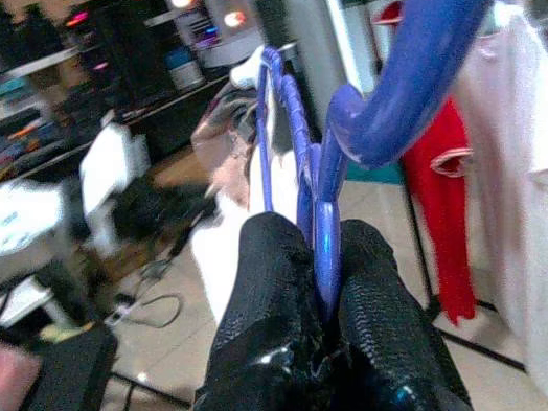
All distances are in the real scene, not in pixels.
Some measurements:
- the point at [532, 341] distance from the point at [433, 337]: 926 millimetres
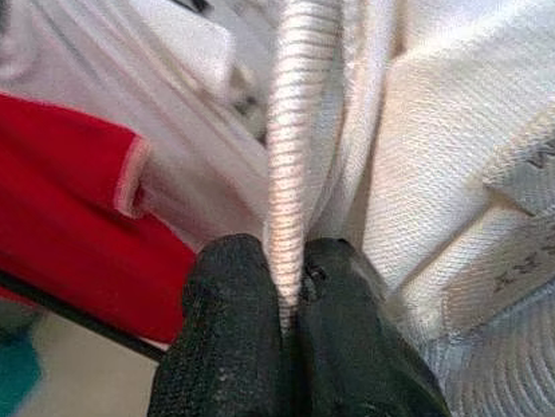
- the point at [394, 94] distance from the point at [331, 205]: 21 millimetres
